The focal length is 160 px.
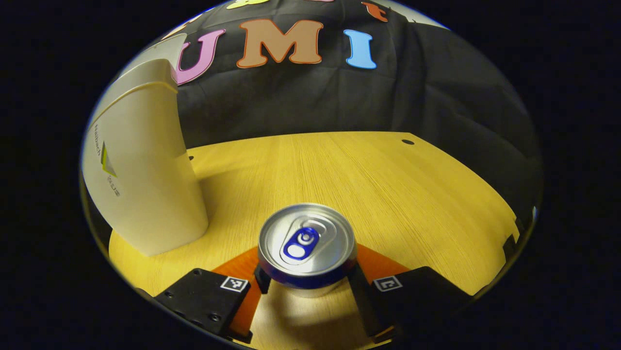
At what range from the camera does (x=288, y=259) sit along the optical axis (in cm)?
7.8

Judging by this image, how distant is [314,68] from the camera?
450 millimetres

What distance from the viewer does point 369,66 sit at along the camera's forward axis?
43.6 cm

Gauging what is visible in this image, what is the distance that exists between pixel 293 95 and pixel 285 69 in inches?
5.05

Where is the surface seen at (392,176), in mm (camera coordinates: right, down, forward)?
(182, -2, 307)

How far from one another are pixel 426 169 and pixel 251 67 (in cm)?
68.3

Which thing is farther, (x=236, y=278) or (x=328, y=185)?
(x=328, y=185)

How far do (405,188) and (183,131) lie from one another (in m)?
0.804

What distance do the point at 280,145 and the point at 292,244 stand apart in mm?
425

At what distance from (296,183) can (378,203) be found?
15.5 cm

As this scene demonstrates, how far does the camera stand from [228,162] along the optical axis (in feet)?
1.221

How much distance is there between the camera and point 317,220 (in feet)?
0.309

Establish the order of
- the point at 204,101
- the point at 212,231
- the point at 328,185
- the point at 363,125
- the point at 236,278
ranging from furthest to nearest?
the point at 363,125 → the point at 204,101 → the point at 328,185 → the point at 212,231 → the point at 236,278

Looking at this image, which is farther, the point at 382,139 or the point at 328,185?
the point at 382,139

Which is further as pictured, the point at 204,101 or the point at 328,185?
the point at 204,101

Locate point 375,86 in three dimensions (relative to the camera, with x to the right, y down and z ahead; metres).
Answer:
(0.274, -0.430, 0.496)

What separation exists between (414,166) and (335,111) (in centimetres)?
40.3

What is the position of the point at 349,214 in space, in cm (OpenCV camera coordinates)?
(5.8, 6.5, 22.1)

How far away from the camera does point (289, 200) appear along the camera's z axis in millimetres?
252

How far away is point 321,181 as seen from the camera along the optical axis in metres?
0.297

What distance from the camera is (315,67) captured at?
0.449 metres

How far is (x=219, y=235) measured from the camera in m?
0.183

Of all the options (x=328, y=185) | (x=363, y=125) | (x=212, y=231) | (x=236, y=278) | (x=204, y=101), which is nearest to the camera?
(x=236, y=278)
